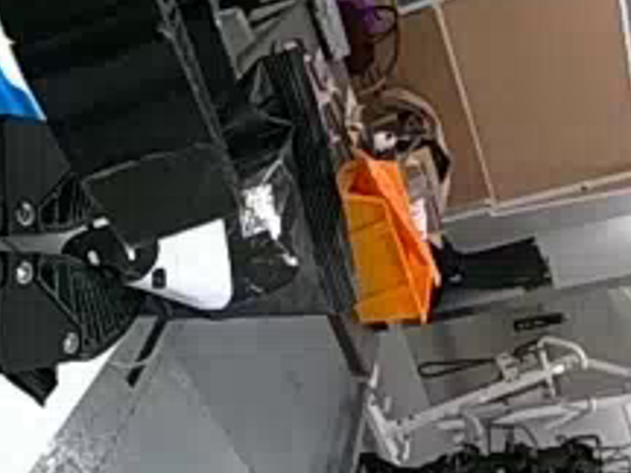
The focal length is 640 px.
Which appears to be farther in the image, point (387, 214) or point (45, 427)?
point (387, 214)

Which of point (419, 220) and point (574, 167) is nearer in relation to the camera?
point (419, 220)

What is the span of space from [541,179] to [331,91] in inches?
90.37

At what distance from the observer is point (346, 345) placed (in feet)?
4.623

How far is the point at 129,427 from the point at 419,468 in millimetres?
1611

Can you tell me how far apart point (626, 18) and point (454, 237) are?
7.814 ft

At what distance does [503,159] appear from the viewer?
3478 millimetres

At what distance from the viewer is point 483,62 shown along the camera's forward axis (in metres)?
3.234

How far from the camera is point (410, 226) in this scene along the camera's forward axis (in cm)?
135.2

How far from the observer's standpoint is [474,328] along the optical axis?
4.908 meters

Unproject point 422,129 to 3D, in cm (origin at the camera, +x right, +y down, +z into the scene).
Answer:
(53.2, -53.0, 313.5)

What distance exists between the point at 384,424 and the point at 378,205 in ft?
7.724

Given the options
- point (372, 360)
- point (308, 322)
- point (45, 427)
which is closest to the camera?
point (45, 427)

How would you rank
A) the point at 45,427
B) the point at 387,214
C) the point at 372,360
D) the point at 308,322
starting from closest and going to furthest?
the point at 45,427
the point at 387,214
the point at 372,360
the point at 308,322

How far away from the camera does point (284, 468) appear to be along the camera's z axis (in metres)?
2.519

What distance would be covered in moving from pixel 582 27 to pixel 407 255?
228.8 centimetres

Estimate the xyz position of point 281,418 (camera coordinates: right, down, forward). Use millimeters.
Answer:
(-135, 748, 2602)

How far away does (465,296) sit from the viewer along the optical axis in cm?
495.9

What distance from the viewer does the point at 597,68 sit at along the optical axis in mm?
3152

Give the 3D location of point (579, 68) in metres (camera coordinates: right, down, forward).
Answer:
(1.350, -0.859, 3.166)

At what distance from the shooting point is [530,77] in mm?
3228

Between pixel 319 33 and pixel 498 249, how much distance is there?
3744 mm
